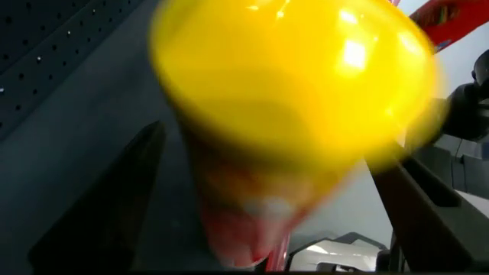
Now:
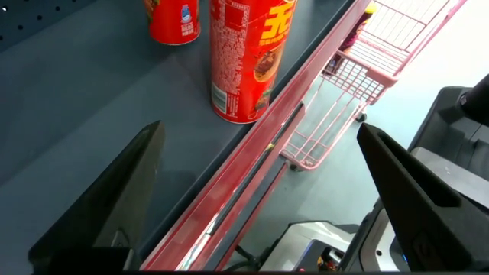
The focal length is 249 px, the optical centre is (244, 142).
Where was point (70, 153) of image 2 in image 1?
out of view
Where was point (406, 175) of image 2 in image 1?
on the gripper
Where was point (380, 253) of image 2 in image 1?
out of view
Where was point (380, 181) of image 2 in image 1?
on the gripper
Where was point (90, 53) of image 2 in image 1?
[21, 224]
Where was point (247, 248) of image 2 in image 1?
out of view
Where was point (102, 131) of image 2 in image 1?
out of view
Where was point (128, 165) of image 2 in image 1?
on the gripper
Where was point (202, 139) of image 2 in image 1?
out of view
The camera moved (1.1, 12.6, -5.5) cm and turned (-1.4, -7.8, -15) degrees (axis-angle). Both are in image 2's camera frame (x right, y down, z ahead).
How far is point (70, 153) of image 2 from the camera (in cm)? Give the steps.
Same point in image 1: out of view, so can't triangulate
Depth by eye ≈ 23.5 cm
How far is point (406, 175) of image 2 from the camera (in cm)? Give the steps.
Same point in image 1: it moves with the camera, so can't triangulate
Depth by eye ≈ 9.2 cm
